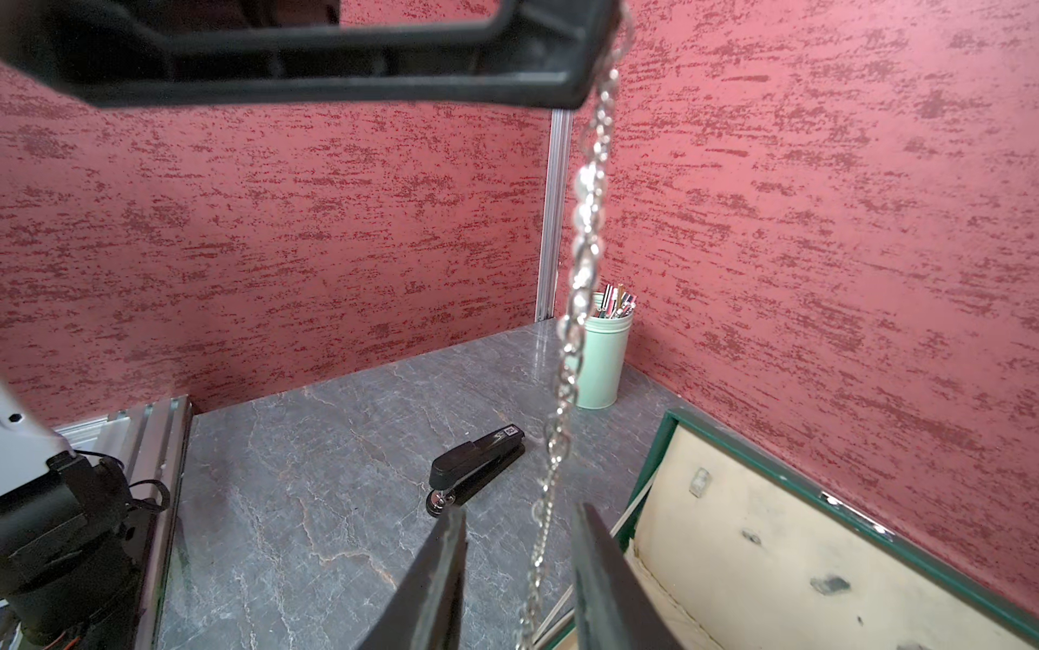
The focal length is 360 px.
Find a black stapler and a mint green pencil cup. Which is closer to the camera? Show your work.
Black stapler: pixel (463, 470), depth ≈ 42.9 cm
Mint green pencil cup: pixel (607, 330), depth ≈ 55.4 cm
Compare the depths: 42.9 < 55.4
Answer: black stapler
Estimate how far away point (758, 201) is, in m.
0.519
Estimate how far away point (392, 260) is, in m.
0.701
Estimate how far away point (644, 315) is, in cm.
72.2
